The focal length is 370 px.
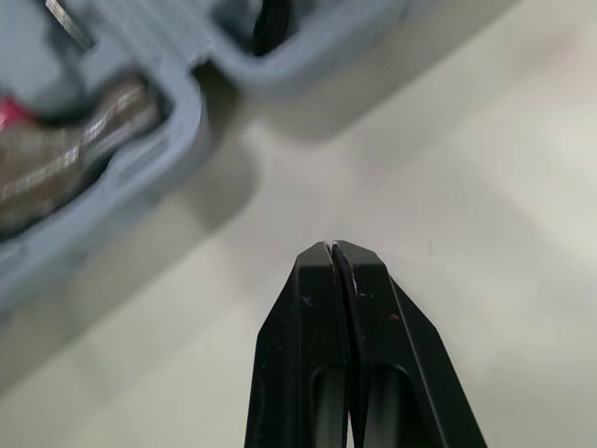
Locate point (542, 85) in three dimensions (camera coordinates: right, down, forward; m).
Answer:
(0.071, -0.040, 0.105)

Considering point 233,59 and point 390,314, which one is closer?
point 390,314

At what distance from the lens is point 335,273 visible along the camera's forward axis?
8.3 cm

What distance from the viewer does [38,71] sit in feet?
0.329

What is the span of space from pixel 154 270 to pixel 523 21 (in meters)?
0.131

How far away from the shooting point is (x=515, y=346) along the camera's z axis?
92 millimetres

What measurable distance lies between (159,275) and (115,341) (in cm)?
2.2

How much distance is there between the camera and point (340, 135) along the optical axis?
0.344ft

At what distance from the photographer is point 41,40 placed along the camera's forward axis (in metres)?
0.102

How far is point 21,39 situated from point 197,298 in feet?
0.290

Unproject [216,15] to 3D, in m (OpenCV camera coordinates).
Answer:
(-0.023, -0.057, 0.100)

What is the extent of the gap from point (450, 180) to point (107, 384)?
11.0 cm

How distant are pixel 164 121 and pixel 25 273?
5.2cm

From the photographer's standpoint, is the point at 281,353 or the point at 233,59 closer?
the point at 281,353

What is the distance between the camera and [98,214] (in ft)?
0.299

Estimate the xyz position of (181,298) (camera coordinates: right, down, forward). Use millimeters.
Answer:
(-33, 21, 101)

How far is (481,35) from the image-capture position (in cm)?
10.8

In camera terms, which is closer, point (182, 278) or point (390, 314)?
point (390, 314)

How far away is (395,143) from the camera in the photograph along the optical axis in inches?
4.10

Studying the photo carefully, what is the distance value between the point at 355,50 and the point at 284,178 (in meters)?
0.042

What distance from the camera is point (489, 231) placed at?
0.099 m
